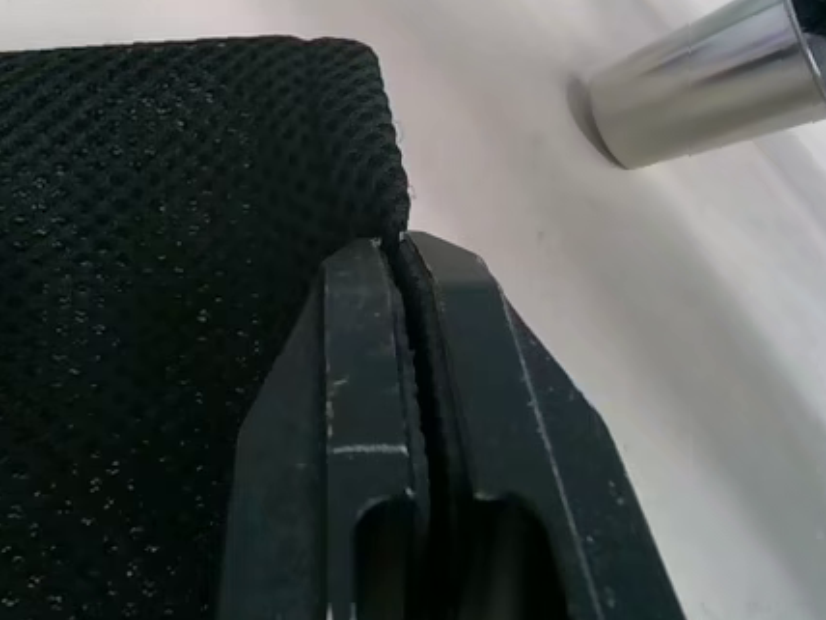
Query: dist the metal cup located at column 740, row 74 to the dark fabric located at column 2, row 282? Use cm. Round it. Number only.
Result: 25
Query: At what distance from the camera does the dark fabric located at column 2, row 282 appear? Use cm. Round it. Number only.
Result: 10
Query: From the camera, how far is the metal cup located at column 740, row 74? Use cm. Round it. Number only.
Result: 26
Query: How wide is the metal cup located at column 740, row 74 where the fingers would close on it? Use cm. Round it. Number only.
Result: 4
